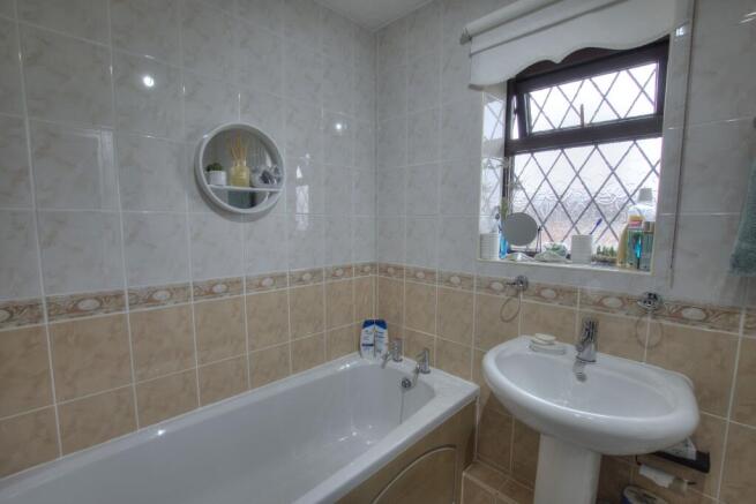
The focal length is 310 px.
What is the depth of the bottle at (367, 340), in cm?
177.3
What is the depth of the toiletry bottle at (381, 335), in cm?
177.4
